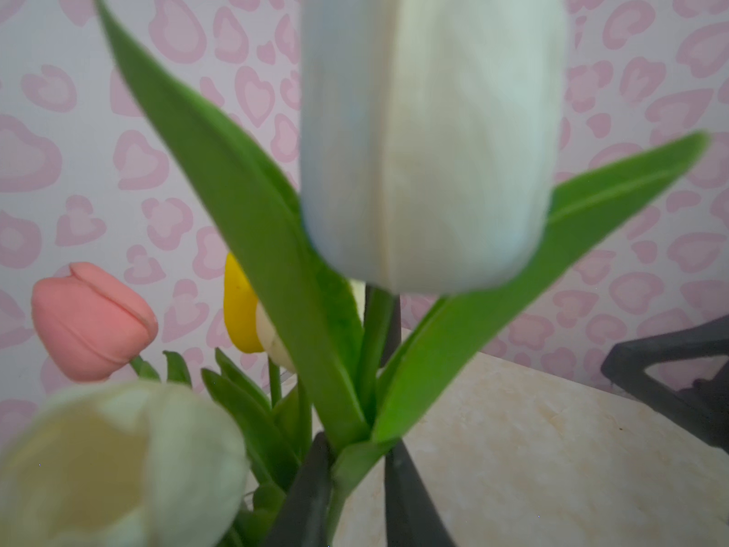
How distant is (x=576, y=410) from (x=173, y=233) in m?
0.657

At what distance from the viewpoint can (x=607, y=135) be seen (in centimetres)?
51.8

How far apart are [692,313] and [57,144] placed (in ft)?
2.928

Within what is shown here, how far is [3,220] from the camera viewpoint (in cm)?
27.1

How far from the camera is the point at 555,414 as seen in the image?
497 millimetres

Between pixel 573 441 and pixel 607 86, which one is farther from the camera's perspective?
pixel 607 86

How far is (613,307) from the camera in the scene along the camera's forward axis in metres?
0.574

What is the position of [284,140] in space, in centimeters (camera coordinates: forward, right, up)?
(52.7, -14.1, 21.6)

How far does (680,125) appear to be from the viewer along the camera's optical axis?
47.3 centimetres

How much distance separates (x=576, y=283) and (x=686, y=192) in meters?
0.197

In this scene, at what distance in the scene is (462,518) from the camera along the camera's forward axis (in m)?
0.349

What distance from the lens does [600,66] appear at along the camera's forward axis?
0.502 metres

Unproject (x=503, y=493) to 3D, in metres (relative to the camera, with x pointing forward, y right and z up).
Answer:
(0.377, 0.168, -0.249)

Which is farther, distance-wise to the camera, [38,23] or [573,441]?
[573,441]

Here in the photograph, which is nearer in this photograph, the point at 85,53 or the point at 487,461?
the point at 85,53

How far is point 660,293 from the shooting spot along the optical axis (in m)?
0.534

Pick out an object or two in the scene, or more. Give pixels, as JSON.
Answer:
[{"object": "white artificial tulip", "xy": [427, 142]}, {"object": "green leaf", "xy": [260, 226]}]

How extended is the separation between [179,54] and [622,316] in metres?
0.796
